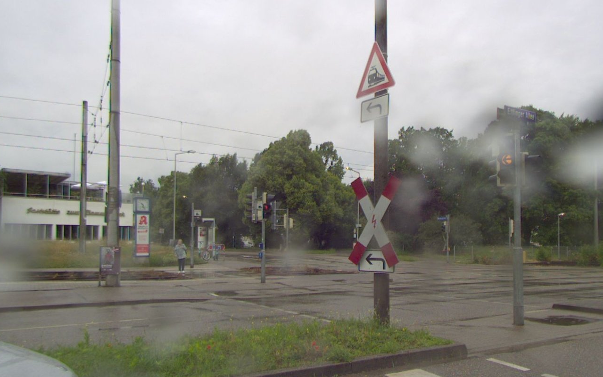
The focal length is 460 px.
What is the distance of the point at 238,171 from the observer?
79.5m

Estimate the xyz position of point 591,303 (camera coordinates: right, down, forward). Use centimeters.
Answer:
(592, 225, 924)

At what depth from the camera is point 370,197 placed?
22.3ft

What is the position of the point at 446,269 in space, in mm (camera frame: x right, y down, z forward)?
(2015, 1087, 6365)

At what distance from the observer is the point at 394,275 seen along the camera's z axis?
6.46 metres

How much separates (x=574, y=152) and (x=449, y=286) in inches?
2194

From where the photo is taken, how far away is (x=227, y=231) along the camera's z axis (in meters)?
77.8

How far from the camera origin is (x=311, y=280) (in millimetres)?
6605

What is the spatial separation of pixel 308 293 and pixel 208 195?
233ft

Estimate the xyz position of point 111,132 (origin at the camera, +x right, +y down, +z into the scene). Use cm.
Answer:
(-624, -174, 1550)

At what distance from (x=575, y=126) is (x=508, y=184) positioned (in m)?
60.1

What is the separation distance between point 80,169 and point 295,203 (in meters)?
35.5

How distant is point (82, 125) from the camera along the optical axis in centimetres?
2780

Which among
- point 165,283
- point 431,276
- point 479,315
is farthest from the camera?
point 165,283

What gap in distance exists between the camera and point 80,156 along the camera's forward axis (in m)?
27.5

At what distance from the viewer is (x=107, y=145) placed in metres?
15.4

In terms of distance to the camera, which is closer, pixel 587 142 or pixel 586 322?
pixel 586 322

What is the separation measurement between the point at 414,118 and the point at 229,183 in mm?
75050

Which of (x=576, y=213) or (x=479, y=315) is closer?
(x=479, y=315)

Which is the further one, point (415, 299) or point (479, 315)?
point (479, 315)

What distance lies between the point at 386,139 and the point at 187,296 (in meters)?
70.7

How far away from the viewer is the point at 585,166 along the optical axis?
55.1 metres

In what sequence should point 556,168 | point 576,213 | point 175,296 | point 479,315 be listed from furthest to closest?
point 556,168 > point 576,213 > point 175,296 > point 479,315
